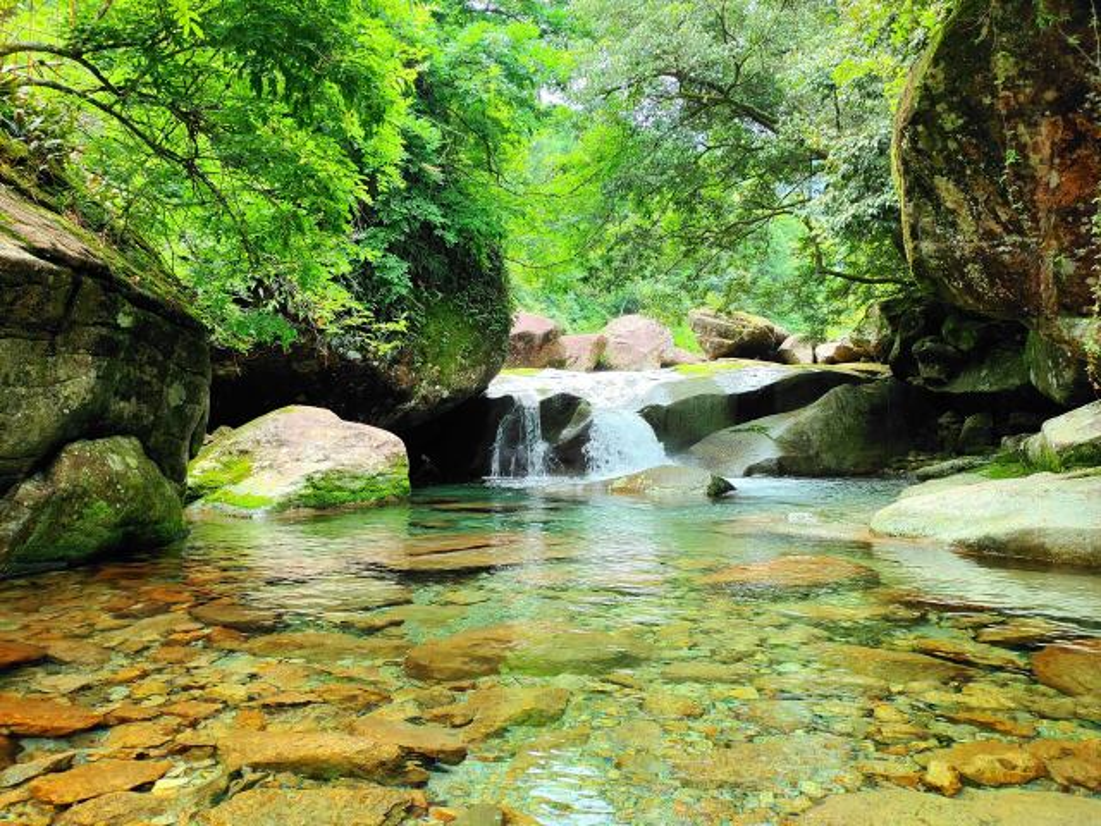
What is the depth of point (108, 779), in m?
1.835
